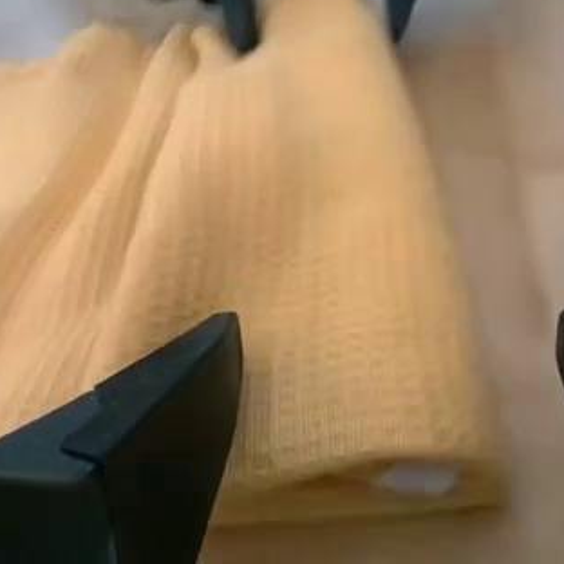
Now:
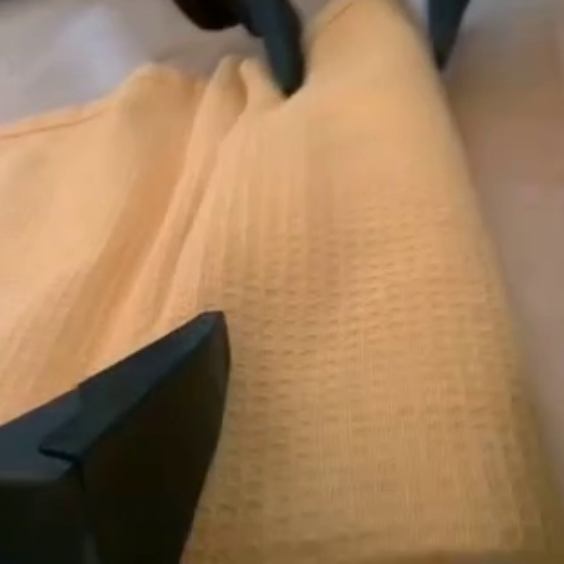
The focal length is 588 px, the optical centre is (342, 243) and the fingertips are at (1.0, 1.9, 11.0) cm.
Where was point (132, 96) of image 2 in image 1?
[76, 56]
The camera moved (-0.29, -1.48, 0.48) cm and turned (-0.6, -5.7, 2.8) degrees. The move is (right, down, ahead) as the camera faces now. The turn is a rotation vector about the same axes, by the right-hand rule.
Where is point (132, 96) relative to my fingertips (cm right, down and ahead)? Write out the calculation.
In image 1: (76, 56)
Lens distortion: small
Without the rotation = (76, 56) rotated by (0.6, 5.7, -2.8) degrees = (134, 68)
Parallax in y = 68 - 96 = -28 px
Pixels from centre = 68 - 243 = -175 px
Depth = (focal length * move down - pixels from centre * move ahead) / parallax = (588 * (-1.48) - (-175) * 0.48) / (-28) = (-870.24 - (-84)) / (-28) = -786.24 / (-28) = 28.1 cm
Right of the camera = (x - centre x) * depth / focal length = (132 - 342) * 28.1 / 588 = -10.0 cm
Down from the camera = (y - centre y) * depth / focal length = (96 - 243) * 28.1 / 588 = -7.0 cm
Offset = (right, down, depth) - fingertips = (-10.0, -7.0, 28.1) - (1.0, 1.9, 11.0) = (-11.0, -8.9, 17.1) cm
Would closing now pinch that exact spot? no
